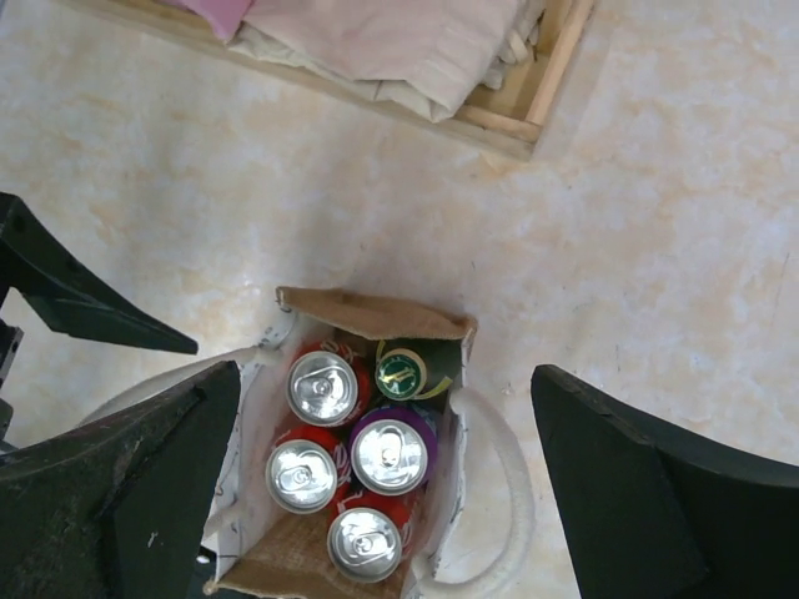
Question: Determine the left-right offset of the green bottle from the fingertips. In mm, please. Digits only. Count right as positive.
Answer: +17

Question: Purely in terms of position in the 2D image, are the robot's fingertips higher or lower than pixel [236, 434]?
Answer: Higher.

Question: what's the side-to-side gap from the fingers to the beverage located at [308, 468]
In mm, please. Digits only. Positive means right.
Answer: -61

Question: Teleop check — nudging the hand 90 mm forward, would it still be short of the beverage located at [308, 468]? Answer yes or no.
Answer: No.

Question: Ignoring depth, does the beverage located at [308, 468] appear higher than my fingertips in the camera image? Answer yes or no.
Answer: No.

